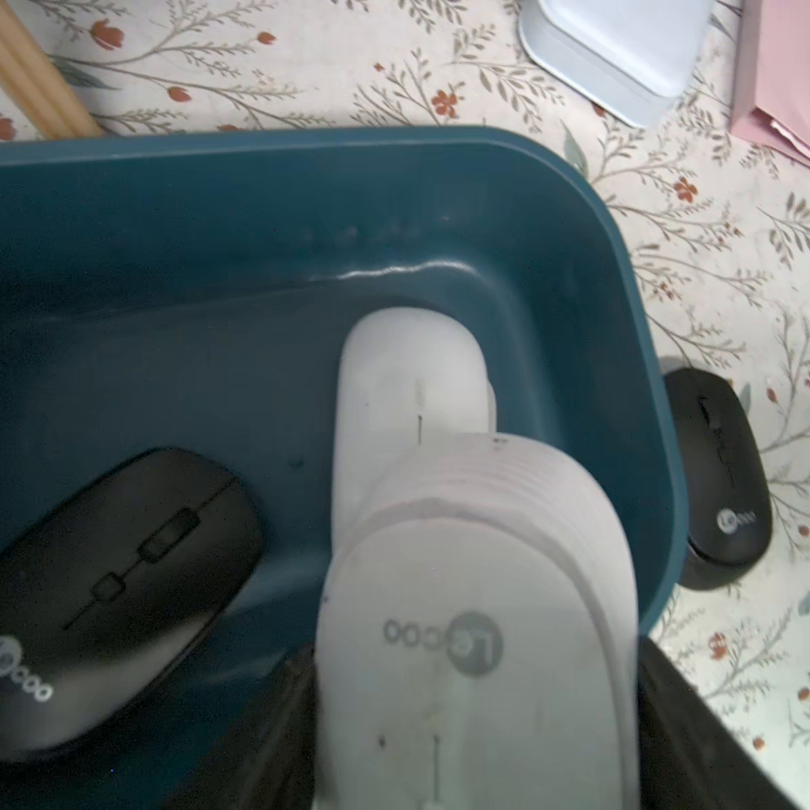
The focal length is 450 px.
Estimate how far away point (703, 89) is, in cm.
26.2
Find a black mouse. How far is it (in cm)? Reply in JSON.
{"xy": [85, 611], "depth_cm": 12.8}
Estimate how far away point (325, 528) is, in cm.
17.4
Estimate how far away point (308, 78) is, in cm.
19.7
